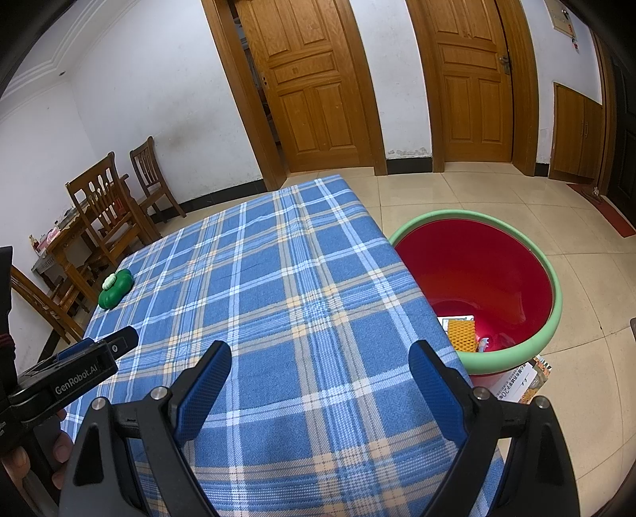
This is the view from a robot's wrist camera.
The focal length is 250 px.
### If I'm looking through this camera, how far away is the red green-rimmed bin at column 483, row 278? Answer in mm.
approx. 349 mm

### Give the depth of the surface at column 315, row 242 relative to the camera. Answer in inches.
approx. 11.8 in

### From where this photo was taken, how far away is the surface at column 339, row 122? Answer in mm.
approx. 1652 mm

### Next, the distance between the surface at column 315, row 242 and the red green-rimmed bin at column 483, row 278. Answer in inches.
approx. 11.5 in

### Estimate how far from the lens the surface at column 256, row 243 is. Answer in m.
approx. 0.335 m

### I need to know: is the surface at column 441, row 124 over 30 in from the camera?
yep

